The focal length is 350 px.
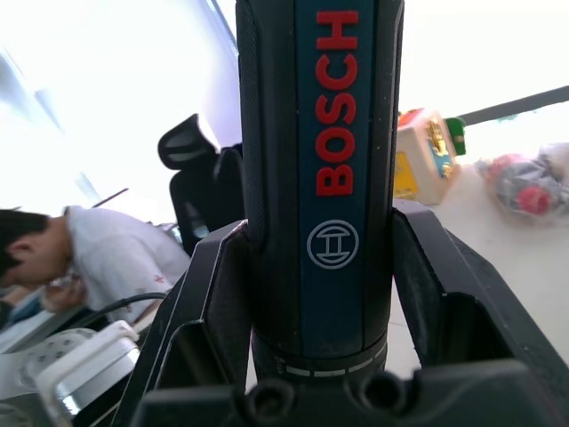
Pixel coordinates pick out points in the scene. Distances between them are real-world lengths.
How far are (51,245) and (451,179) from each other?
3.137 feet

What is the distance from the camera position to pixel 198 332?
0.060 m

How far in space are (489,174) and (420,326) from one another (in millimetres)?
485

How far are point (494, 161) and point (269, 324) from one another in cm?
51.3

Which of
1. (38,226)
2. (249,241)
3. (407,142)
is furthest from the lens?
(38,226)

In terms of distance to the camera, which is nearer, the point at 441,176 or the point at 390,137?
the point at 390,137

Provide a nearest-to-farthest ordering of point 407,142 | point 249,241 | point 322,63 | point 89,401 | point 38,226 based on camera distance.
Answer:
point 322,63
point 249,241
point 89,401
point 407,142
point 38,226

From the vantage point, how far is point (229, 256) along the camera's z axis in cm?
7.6

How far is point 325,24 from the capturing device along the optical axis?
2.40 inches

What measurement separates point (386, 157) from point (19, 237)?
106.3 centimetres

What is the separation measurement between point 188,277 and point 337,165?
0.037 m

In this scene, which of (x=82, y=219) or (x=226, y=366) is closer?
(x=226, y=366)

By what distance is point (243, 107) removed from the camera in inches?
2.84

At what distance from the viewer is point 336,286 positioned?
78 millimetres

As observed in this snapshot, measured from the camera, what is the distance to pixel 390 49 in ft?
0.213

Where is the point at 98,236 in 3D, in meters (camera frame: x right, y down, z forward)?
(-0.496, 0.066, 0.916)

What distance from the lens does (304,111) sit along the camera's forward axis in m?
0.065

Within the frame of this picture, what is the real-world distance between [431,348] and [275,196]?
0.041 m

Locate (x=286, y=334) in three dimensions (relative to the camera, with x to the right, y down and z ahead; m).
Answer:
(0.000, 0.030, 0.084)

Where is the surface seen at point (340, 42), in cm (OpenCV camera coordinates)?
(1.0, -3.0, 6.1)

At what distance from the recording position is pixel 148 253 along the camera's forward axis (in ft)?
3.133

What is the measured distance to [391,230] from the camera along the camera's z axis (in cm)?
8.0

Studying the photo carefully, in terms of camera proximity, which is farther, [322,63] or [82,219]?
[82,219]
